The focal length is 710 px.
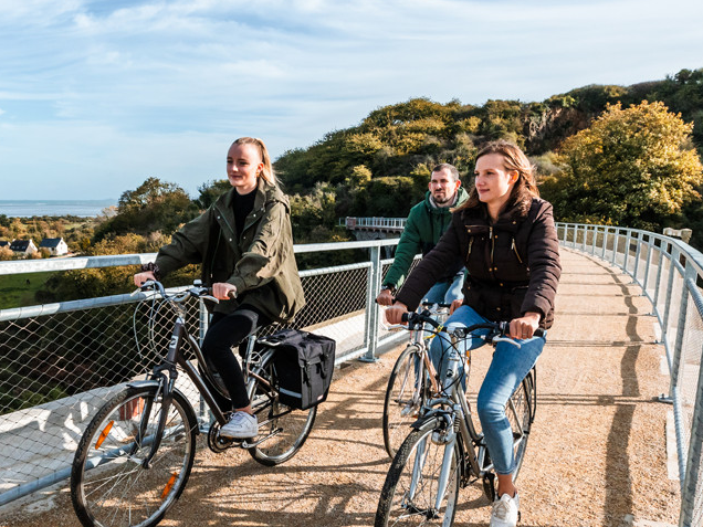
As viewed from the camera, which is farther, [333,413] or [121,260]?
[333,413]

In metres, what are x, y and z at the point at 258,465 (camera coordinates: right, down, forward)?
(-0.58, 1.26, 4.29)

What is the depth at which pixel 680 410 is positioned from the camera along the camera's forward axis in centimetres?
535

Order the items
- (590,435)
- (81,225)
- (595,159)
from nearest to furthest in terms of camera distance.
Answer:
(590,435) → (595,159) → (81,225)

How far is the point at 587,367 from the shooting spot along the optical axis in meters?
7.46

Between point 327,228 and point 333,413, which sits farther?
point 327,228

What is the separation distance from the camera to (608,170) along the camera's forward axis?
1553 inches

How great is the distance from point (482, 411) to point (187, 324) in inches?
65.5

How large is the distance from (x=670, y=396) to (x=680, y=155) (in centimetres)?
3631

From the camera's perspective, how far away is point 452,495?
318cm

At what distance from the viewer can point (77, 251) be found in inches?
1966

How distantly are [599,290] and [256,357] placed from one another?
11.8m

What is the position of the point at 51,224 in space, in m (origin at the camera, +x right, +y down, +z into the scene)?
(-31.67, -4.15, 72.16)

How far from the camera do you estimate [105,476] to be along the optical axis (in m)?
3.49

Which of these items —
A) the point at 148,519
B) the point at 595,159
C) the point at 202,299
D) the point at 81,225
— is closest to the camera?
the point at 148,519

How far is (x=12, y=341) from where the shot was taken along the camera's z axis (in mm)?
25877

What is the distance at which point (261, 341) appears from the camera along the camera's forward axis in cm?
417

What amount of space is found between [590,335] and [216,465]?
6431 mm

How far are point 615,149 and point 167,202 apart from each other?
2926cm

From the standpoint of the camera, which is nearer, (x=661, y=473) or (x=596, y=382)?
(x=661, y=473)

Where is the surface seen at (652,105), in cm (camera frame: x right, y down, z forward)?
(1552, -810, 4059)

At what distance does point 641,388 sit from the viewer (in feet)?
22.0

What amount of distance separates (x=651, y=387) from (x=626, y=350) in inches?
68.7
